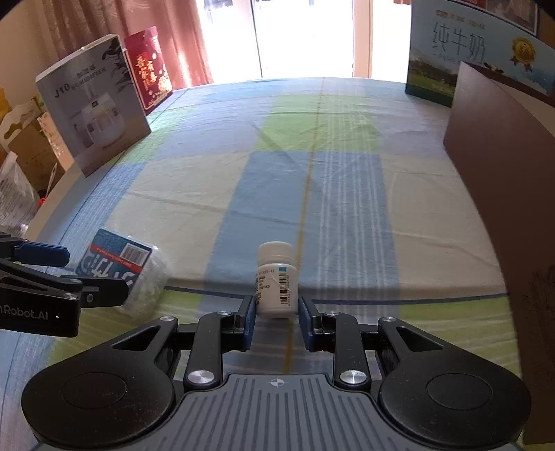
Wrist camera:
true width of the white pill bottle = 1 in.
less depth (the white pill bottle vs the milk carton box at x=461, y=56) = The white pill bottle.
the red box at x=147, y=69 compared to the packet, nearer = The packet.
